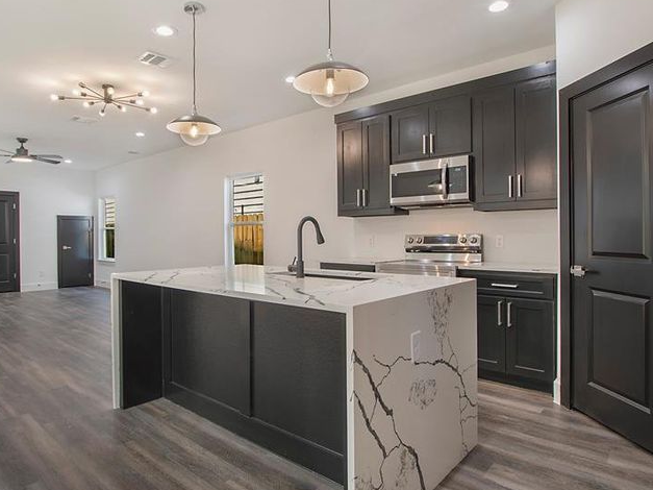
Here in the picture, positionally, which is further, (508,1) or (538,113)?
(538,113)

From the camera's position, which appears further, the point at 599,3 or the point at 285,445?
the point at 599,3

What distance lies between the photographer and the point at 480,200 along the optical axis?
395 cm

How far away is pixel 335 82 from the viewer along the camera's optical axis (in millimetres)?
2320

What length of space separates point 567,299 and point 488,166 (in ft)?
4.38

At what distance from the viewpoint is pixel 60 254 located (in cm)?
932

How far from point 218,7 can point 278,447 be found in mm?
2865

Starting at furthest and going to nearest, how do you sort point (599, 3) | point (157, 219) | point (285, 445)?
point (157, 219) > point (599, 3) > point (285, 445)

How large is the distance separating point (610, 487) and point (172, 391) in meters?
2.60

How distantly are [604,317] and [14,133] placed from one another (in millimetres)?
7698

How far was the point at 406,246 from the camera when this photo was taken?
469cm

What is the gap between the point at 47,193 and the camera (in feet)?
29.8

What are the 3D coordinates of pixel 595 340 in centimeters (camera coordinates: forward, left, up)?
(288, -168, -60)

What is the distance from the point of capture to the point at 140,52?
356 cm

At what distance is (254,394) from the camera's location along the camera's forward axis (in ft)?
8.11

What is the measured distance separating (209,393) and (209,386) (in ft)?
0.15

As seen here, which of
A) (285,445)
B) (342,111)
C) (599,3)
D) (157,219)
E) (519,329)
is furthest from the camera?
(157,219)

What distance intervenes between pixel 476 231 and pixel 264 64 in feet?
8.55

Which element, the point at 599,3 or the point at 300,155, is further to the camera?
the point at 300,155

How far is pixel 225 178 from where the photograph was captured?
6.74 meters

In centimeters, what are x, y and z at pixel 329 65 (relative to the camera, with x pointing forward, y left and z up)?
(211, -1, 89)

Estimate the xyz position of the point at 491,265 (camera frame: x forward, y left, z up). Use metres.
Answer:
(3.92, -1.43, -0.17)

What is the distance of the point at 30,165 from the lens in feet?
28.9
